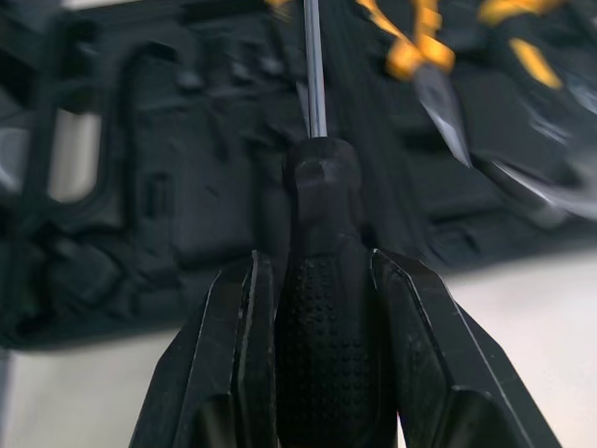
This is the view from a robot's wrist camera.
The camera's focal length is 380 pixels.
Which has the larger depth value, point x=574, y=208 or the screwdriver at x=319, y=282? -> point x=574, y=208
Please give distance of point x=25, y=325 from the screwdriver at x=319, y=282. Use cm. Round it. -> roughly 16 centimetres
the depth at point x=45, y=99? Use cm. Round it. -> roughly 23 centimetres
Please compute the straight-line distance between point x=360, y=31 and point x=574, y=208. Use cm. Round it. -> roughly 16 centimetres
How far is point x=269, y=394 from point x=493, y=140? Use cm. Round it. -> roughly 19 centimetres
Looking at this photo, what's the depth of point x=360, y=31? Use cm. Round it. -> roughly 24 centimetres
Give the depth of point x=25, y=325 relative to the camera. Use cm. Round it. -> roughly 17 centimetres
